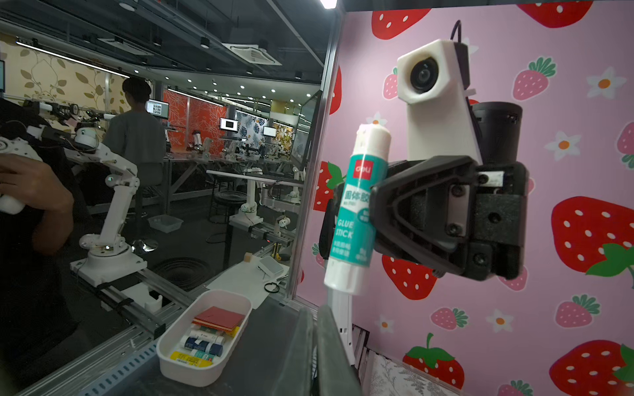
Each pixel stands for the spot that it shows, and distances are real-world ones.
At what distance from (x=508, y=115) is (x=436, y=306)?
1.999 feet

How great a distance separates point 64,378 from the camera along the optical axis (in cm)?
43.7

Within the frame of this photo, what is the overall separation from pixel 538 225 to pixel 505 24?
44.3cm

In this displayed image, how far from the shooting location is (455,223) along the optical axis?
0.424 feet

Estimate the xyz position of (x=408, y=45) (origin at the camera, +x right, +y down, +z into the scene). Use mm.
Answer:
(253, -367, 588)

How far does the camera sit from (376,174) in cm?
11.4

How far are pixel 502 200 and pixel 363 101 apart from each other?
1.909ft

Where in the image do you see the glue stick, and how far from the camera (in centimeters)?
(355, 212), 10.9 centimeters

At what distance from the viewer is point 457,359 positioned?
634 mm

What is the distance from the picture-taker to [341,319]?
0.386 ft

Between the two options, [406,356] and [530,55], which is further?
[406,356]

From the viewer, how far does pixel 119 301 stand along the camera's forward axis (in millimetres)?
625

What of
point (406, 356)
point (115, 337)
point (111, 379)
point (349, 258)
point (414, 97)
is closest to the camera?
point (349, 258)

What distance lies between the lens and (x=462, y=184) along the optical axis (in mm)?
131

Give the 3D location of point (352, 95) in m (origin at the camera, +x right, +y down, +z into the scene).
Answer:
(0.118, -0.274, 0.657)

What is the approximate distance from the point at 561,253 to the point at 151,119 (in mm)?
3025

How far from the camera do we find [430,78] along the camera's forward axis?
153 millimetres

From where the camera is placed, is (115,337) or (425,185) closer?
(425,185)
